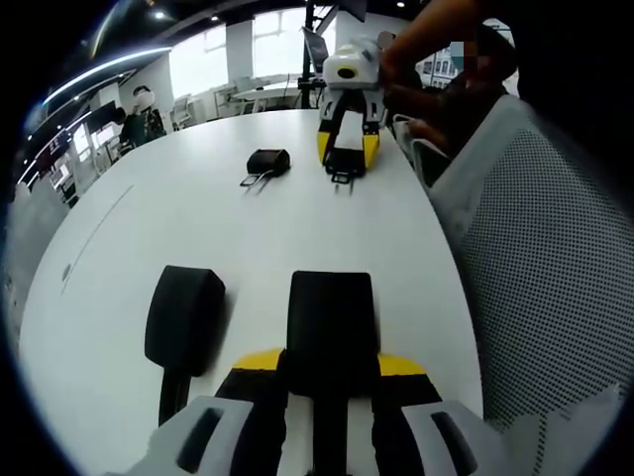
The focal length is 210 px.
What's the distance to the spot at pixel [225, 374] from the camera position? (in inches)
4.3 inches.
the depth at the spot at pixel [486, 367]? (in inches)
4.8 inches.
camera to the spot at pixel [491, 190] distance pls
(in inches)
6.4 inches.
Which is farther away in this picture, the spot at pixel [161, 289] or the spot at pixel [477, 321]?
The spot at pixel [477, 321].
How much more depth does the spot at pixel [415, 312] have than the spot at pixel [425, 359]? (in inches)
0.9 inches.
